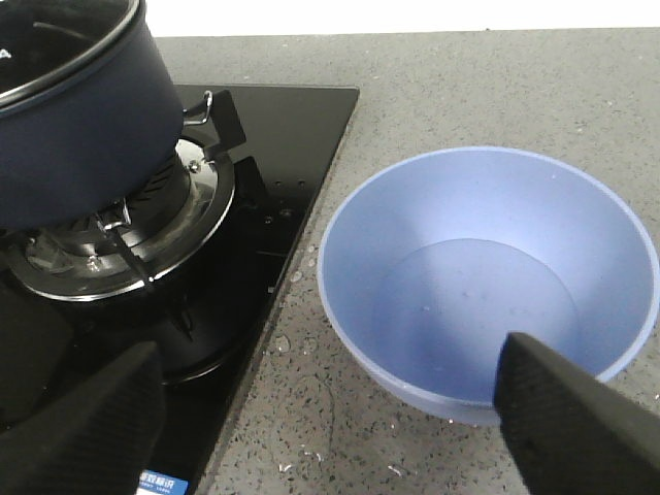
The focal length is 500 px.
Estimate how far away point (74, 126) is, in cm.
25.8
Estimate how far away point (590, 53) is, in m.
0.440
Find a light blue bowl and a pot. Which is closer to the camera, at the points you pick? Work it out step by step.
Light blue bowl: at (461, 248), depth ~ 30.6 cm
Pot: at (93, 112), depth ~ 26.0 cm
Comparison: 26.0 < 30.6
Closer: pot
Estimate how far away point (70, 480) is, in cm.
7.6
